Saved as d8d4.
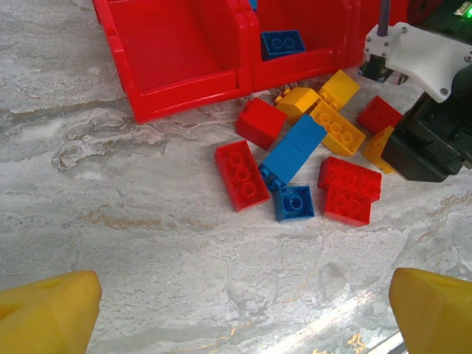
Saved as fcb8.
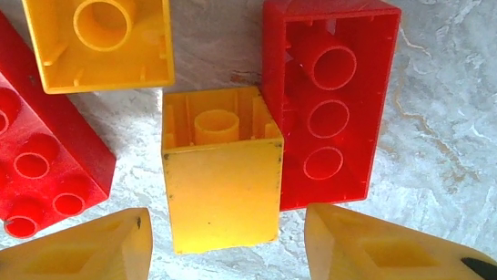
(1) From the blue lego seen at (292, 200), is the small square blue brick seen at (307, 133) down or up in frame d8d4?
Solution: up
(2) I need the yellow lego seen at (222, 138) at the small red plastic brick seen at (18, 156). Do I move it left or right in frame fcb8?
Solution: left
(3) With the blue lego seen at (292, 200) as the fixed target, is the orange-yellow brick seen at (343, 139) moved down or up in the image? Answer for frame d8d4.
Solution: down
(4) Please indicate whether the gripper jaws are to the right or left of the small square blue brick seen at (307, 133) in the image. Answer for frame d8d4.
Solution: left
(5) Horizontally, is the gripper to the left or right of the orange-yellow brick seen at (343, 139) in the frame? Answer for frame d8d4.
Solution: left
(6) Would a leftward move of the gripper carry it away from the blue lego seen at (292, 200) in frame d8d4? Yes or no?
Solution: Yes.
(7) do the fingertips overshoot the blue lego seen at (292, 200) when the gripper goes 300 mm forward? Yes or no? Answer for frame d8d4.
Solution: Yes.
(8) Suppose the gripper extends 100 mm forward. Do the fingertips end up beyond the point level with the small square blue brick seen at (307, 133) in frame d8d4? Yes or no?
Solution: No.
